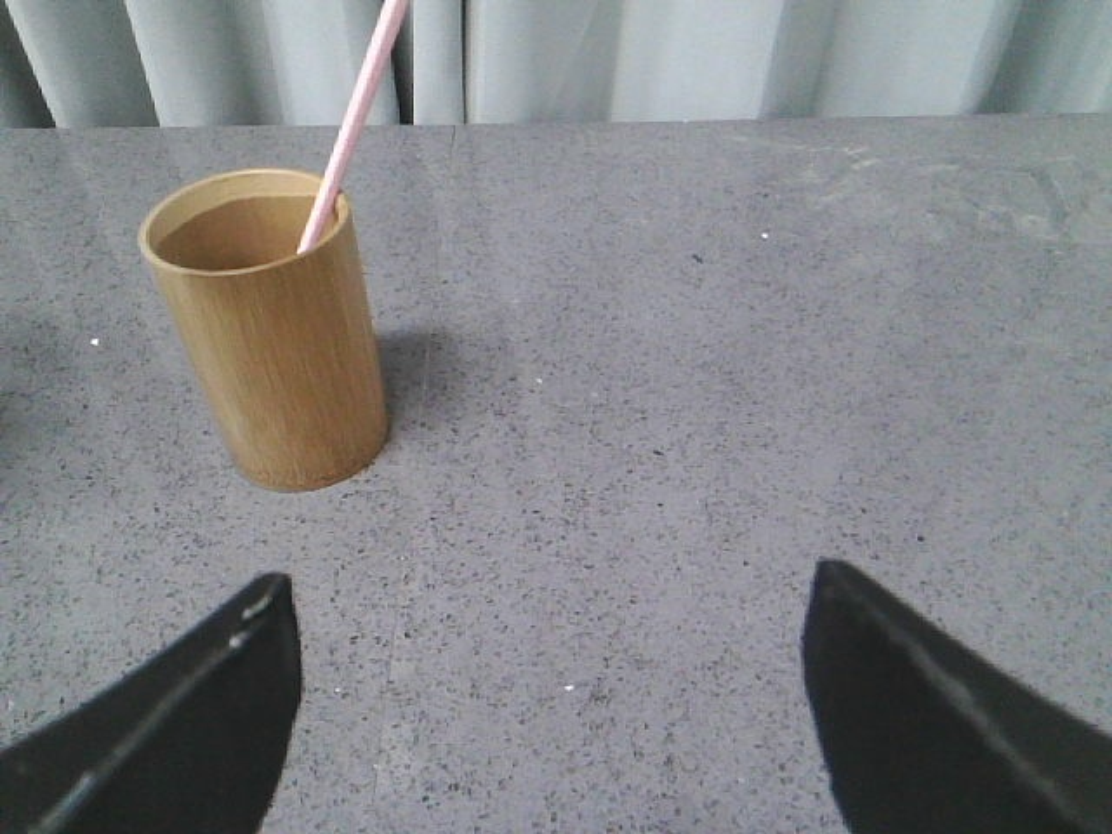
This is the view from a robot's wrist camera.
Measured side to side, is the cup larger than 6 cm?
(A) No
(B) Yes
(B)

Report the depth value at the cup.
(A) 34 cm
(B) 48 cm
(A)

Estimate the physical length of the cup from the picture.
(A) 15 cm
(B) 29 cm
(A)

